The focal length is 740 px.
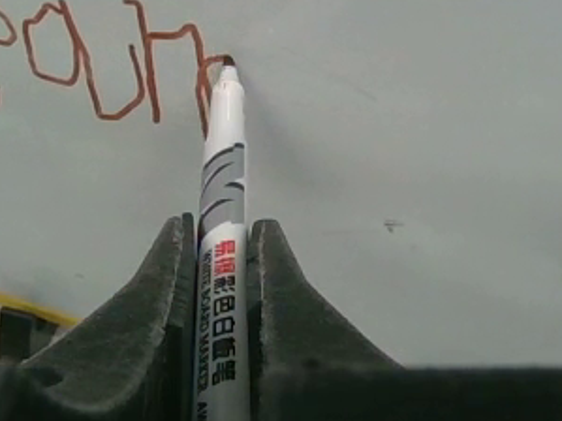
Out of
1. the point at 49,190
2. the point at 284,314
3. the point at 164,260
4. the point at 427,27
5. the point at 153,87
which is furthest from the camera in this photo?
the point at 49,190

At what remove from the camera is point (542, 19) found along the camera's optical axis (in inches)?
6.17

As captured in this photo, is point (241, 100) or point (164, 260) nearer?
point (164, 260)

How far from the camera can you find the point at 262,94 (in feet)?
0.634

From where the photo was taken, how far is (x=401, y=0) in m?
0.164

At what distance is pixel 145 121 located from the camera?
0.209 m

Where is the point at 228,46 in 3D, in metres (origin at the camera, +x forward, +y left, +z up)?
(0.185, 0.014, 0.042)

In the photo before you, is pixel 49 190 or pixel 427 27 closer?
pixel 427 27

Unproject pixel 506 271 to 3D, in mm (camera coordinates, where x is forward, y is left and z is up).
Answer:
(209, -63, -17)

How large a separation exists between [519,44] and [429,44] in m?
0.020

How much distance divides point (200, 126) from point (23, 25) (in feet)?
0.184

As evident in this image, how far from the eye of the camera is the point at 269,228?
145mm

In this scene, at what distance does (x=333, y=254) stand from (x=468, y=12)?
8.9 cm

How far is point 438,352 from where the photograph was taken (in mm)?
240

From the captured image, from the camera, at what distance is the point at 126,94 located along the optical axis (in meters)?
0.205

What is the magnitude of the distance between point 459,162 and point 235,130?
62 mm

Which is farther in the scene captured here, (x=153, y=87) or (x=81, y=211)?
(x=81, y=211)

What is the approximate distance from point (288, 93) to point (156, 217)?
68 millimetres

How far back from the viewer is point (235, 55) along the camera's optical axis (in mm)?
187

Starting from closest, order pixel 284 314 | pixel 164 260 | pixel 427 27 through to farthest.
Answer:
pixel 284 314 < pixel 164 260 < pixel 427 27

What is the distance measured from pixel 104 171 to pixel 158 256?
107 millimetres

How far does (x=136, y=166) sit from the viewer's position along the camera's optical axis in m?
0.221

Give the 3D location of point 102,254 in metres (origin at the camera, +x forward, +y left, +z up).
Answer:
(0.251, 0.061, -0.015)
